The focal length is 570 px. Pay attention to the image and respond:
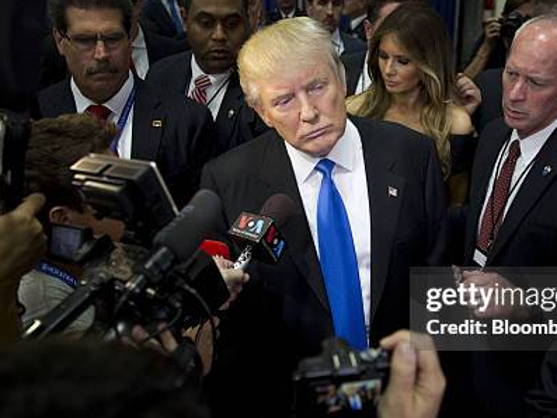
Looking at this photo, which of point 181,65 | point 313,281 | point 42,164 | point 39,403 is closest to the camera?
point 39,403

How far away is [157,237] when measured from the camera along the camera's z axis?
952 mm

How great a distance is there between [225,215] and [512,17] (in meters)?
2.66

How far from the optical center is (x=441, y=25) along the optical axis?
8.38 ft

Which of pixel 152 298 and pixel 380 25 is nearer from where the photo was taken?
pixel 152 298

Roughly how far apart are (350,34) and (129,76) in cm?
311

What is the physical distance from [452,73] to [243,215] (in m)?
1.70

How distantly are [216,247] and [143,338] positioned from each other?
0.59 meters

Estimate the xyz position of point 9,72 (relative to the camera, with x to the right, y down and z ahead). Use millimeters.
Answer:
(-353, -180, 785)

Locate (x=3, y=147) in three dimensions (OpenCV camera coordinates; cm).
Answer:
(-54, -12, 118)

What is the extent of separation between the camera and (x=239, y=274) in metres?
1.29

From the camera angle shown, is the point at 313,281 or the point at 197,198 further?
the point at 313,281

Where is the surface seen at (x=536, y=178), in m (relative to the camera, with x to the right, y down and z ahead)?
(0.88, -0.10, 1.87)

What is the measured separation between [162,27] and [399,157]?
422 centimetres

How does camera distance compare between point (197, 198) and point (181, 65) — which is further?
point (181, 65)

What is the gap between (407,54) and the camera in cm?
251

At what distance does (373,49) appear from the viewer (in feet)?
8.93

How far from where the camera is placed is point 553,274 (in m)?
1.83

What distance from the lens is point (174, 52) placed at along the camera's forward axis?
4.30 meters

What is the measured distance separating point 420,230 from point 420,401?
3.26 feet

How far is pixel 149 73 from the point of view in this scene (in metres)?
3.37

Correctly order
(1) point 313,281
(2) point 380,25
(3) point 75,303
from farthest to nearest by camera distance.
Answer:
(2) point 380,25 > (1) point 313,281 > (3) point 75,303

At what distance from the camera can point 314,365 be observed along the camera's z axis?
2.74 ft
